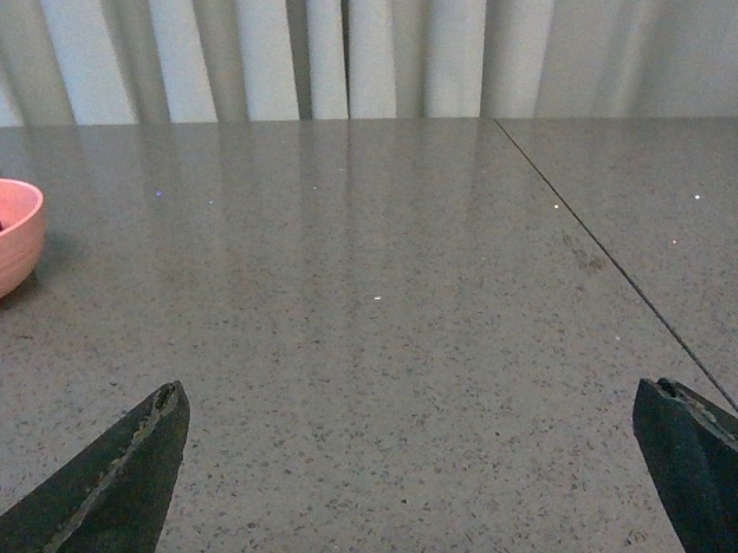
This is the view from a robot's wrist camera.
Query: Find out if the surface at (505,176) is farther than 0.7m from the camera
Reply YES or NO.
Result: NO
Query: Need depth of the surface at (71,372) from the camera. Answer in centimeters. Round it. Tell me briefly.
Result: The distance from the camera to the surface at (71,372) is 29cm.
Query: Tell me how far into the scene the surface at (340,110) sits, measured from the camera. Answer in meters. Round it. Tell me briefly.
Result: From the viewpoint of this photo, the surface at (340,110) is 0.72m away.
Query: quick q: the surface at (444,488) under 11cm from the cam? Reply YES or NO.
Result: NO
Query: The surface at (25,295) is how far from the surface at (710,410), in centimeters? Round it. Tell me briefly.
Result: The actual distance between the surface at (710,410) and the surface at (25,295) is close to 39cm.
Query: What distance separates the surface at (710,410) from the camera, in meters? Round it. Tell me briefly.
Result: From the lens, the surface at (710,410) is about 0.09m away.
